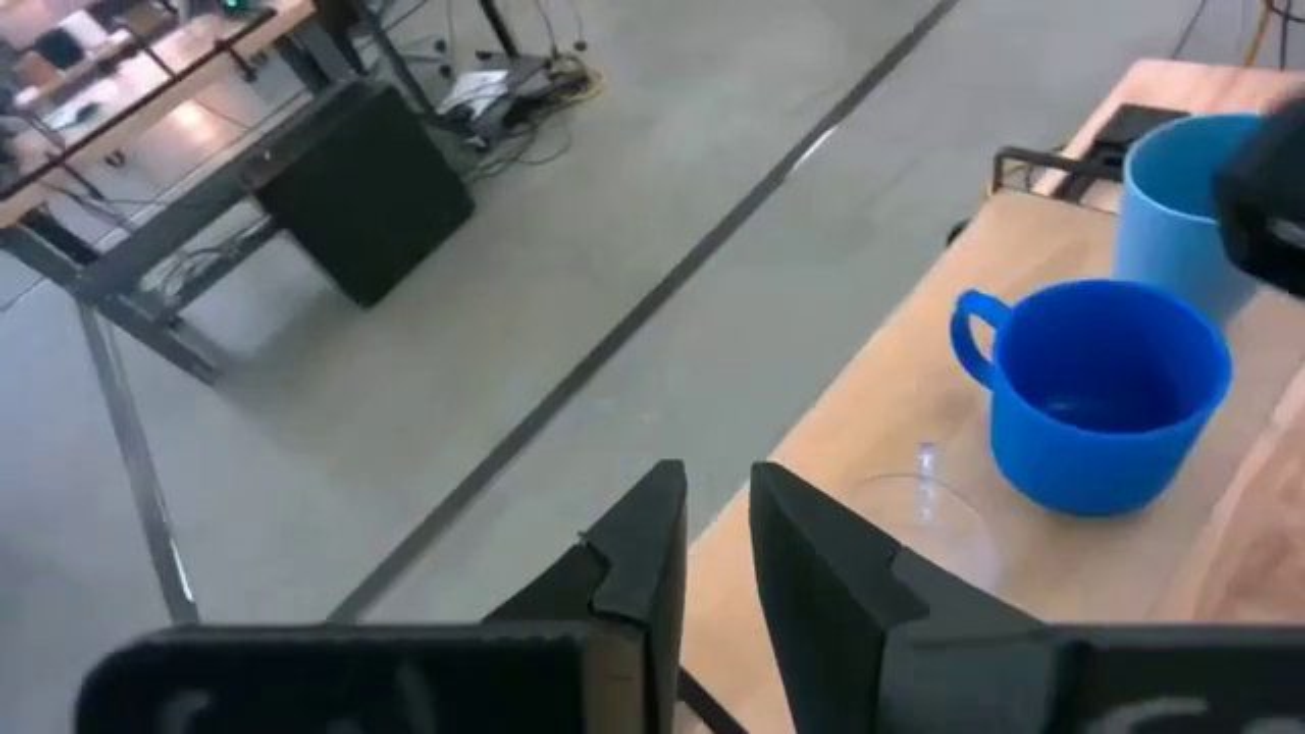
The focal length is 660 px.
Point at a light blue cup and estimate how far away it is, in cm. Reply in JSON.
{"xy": [1189, 196], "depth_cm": 35.0}
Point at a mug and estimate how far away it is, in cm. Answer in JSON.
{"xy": [1104, 394], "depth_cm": 31.5}
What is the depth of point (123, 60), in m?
2.197
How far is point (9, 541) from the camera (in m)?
2.335
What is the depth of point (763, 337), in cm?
176.6
